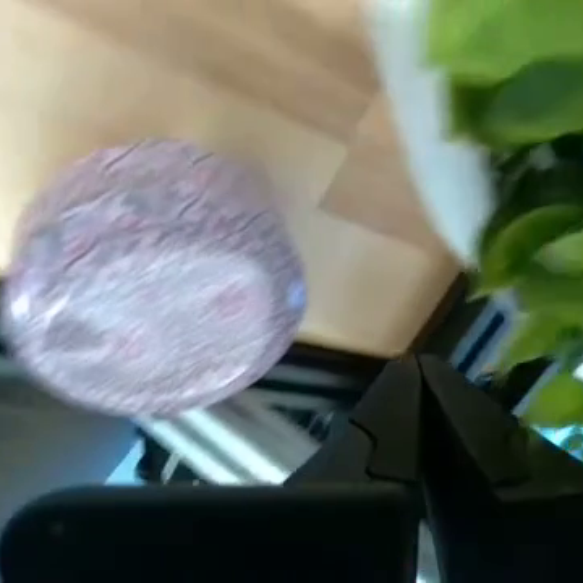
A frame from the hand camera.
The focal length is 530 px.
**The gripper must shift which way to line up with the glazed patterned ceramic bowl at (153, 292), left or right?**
left

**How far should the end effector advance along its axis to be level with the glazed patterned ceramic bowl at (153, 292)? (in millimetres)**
7

